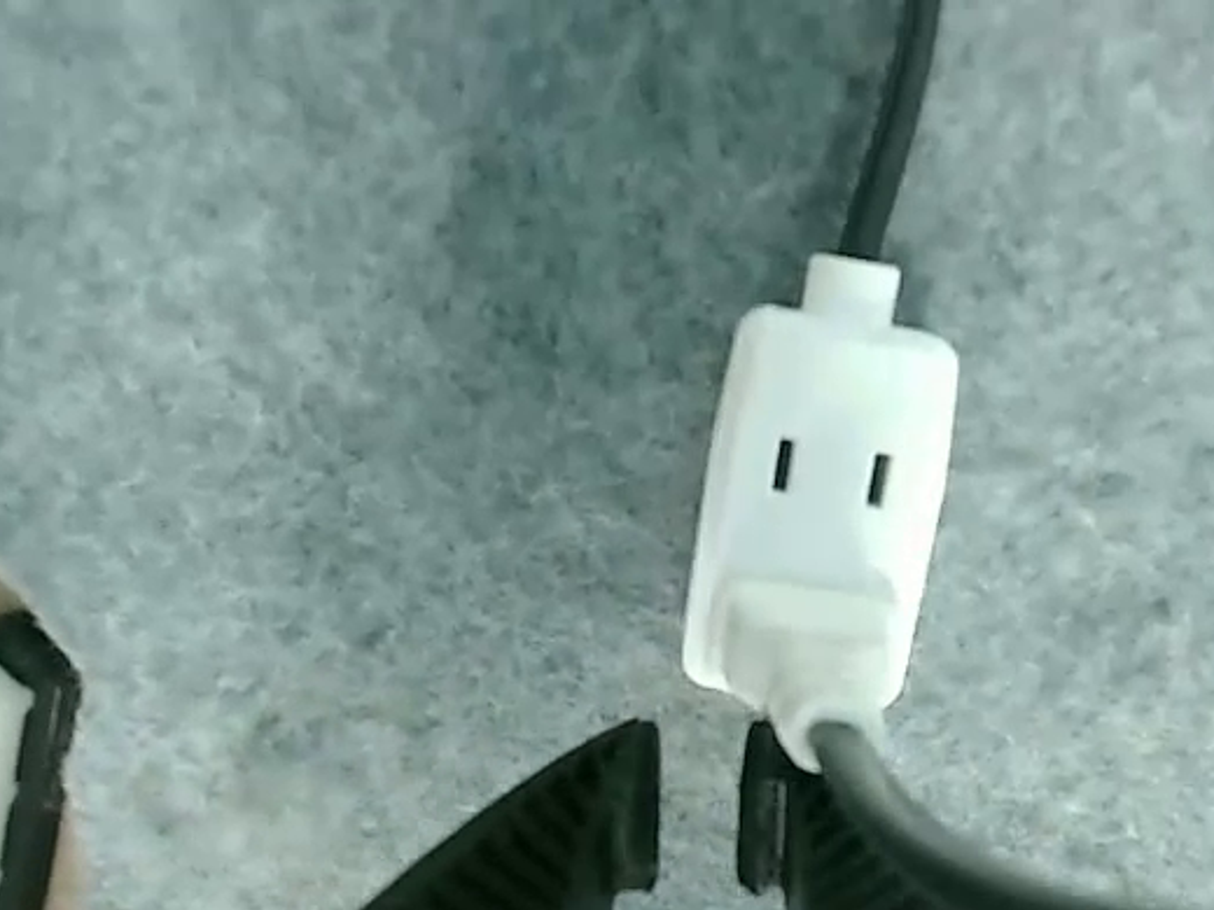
- Pushing the two-slot socket rightward: does that bring it nearer the image centre?
- no
- If the photo were a map with north at the top, would the white plug be south of the two-slot socket?
- yes
- Of two statements, 'the white plug is left of the centre' and 'the white plug is right of the centre', which is false, the first or the second?
- the first
